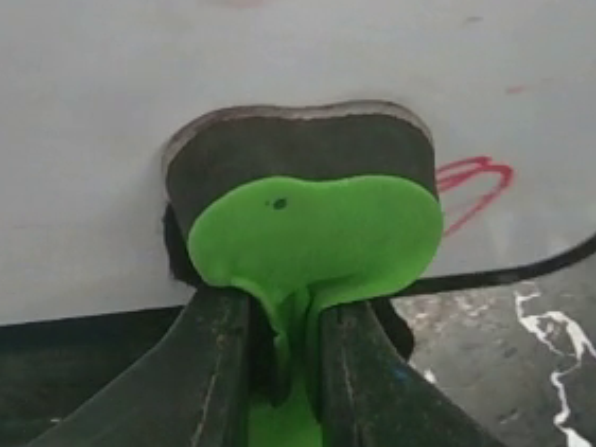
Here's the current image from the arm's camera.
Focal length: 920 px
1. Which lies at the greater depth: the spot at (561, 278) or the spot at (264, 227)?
the spot at (561, 278)
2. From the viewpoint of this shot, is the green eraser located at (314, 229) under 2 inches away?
no
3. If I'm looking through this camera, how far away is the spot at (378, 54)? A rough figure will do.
5 inches
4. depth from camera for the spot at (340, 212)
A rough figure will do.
5 inches
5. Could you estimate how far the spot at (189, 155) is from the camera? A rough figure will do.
5 inches
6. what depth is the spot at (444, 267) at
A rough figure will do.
7 inches
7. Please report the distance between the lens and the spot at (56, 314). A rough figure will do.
6 inches
